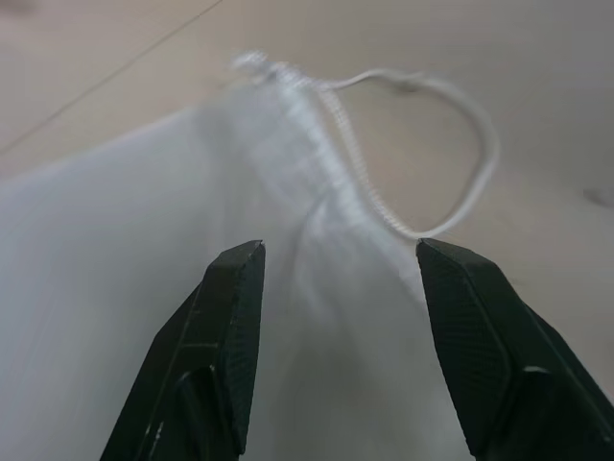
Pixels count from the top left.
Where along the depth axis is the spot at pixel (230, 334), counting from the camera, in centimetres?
6.5
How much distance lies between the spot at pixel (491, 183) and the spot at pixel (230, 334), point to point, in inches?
4.7
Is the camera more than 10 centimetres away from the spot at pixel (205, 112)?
Yes.
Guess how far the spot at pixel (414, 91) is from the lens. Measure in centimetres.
17.1
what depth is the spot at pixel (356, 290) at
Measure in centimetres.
11.7
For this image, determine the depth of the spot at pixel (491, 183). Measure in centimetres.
14.3
